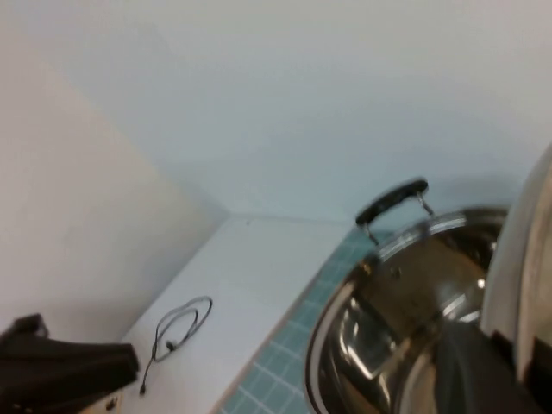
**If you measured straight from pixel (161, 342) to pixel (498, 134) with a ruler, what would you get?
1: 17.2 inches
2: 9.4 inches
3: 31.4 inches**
3: 31.4 inches

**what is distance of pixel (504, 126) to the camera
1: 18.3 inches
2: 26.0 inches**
1: 18.3 inches

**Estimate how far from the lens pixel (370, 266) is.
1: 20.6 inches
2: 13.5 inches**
1: 20.6 inches

